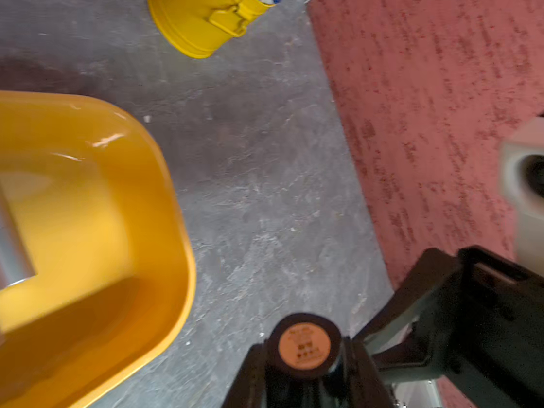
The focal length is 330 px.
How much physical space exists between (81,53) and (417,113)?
59.3cm

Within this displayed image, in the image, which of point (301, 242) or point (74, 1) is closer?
point (74, 1)

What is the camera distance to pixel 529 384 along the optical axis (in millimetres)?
143

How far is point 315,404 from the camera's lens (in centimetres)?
7.6

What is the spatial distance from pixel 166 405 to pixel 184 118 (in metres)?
0.253

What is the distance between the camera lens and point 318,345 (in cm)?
8.1

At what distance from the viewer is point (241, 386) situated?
8.0cm

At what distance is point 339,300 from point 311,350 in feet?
1.537

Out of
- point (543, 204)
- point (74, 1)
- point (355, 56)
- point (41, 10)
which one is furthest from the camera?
point (355, 56)

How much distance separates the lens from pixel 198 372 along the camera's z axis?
0.320 m

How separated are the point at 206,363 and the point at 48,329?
0.450ft

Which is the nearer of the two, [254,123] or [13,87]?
[13,87]

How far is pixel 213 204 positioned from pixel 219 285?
8.2 cm

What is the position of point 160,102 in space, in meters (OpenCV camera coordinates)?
(-0.115, -0.100, 0.349)

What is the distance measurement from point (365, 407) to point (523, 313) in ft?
0.377

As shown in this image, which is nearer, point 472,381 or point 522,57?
point 472,381

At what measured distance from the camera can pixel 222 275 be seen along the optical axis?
0.363 metres

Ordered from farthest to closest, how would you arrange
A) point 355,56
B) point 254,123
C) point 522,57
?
point 355,56 > point 522,57 > point 254,123

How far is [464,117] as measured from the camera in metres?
0.600

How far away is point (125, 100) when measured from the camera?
1.050 ft

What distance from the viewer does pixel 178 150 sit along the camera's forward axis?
35.4 cm

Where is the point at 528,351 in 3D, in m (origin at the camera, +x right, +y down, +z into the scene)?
(0.114, 0.061, 0.139)

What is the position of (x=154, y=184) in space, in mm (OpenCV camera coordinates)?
(-87, -16, 260)
